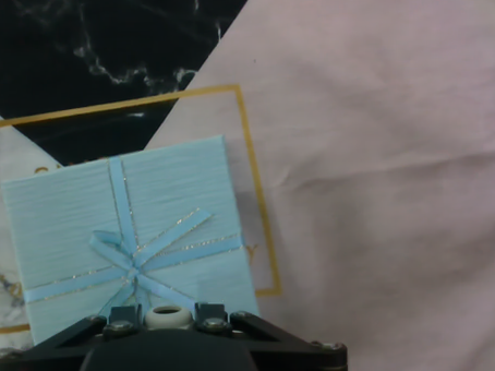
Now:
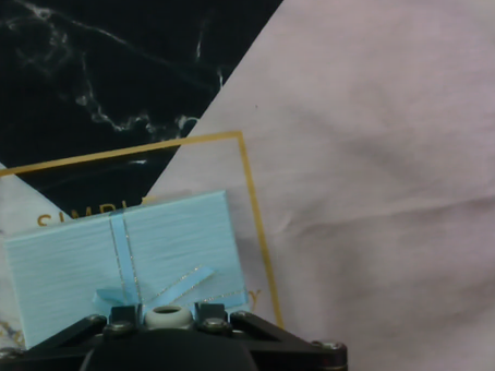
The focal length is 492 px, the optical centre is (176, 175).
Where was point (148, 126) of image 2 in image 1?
[146, 78]
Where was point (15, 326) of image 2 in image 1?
[12, 279]
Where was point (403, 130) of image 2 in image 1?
[400, 85]
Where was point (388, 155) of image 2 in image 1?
[385, 110]
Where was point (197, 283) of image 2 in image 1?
[195, 226]
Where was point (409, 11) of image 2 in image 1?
out of view
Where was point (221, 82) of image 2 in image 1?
[220, 34]
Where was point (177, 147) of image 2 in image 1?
[175, 100]
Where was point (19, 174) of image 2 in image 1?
[16, 125]
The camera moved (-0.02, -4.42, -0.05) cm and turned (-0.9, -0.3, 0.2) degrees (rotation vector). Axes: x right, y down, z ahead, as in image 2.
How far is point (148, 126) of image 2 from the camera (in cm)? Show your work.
Same point in image 1: (146, 78)
Lens distortion: small
Without the rotation = (146, 78) rotated by (0.9, 0.3, -0.2) degrees = (148, 70)
Disparity in y = 70 - 126 = -56 px
Pixels from centre = 70 - 175 = -105 px
Depth = (focal length × move down - pixels from centre × move ahead) / disparity = (492 × (-4.42) - (-105) × (-0.05)) / (-56) = (-2174.64 - 5.25) / (-56) = -2179.89 / (-56) = 38.9 cm
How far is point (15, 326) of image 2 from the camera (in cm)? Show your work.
Same point in image 1: (12, 279)
Lens distortion: small
Without the rotation = (12, 279) rotated by (0.9, 0.3, -0.2) degrees = (16, 271)
Disparity in y = 271 - 326 = -55 px
Pixels from centre = 271 - 175 = 96 px
Depth = (focal length × move down - pixels from centre × move ahead) / disparity = (492 × (-4.42) - 96 × (-0.05)) / (-55) = (-2174.64 - (-4.8)) / (-55) = -2169.84 / (-55) = 39.5 cm
